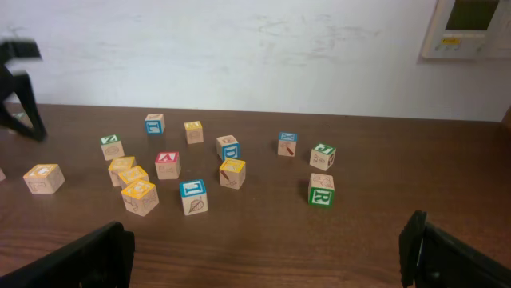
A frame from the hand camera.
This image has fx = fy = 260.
Could you work out how far sideways the hand must move to line up with the cube seen at [43, 178] (cm)?
Left by 29.0 cm.

Along the gripper's forward direction, how far do the fingertips have left to the cube seen at [43, 178] (cm)?
22.7 cm.

